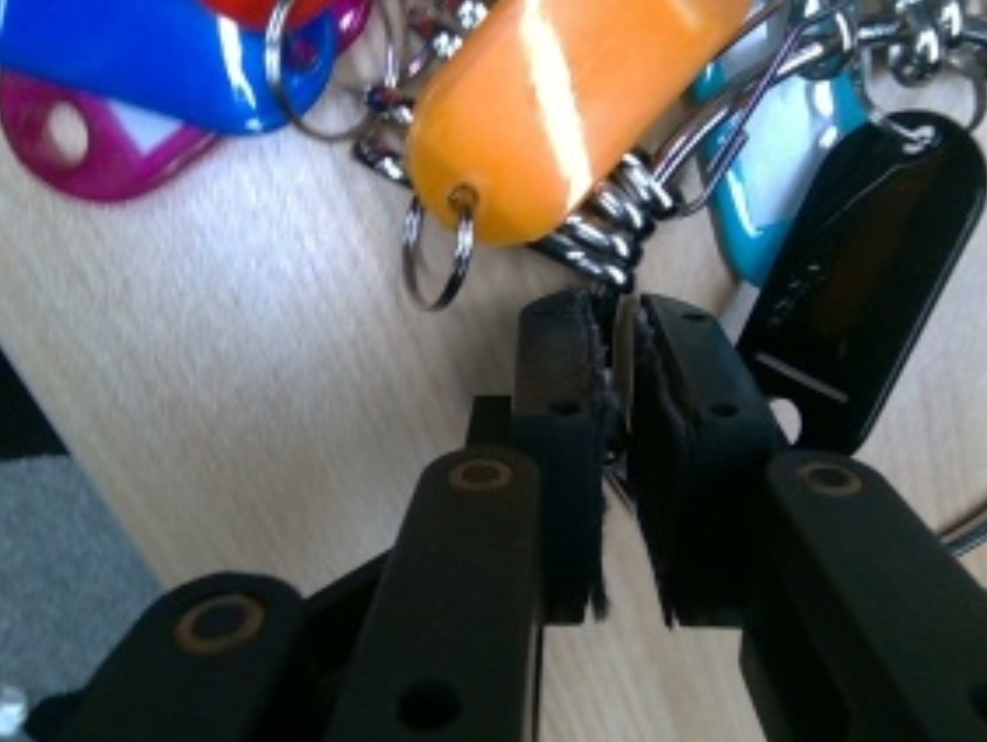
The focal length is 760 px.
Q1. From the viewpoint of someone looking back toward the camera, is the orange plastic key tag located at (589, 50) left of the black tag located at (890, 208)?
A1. no

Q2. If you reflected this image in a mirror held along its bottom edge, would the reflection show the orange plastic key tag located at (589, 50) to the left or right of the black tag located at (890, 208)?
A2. left

